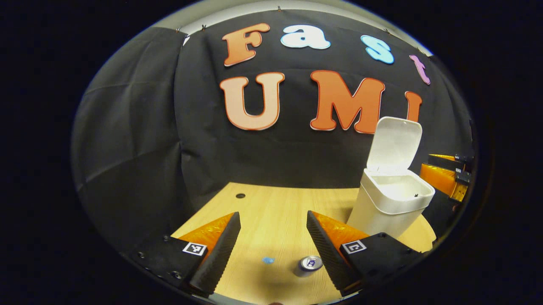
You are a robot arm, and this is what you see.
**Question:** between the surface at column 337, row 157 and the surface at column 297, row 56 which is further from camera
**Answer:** the surface at column 337, row 157

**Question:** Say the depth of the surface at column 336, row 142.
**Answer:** 54.8 cm

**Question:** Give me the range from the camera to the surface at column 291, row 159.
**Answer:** 62.3 cm

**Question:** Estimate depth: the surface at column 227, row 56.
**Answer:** 47.4 cm

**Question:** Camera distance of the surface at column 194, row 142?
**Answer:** 62.5 cm

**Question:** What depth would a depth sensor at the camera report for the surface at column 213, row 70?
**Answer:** 53.1 cm

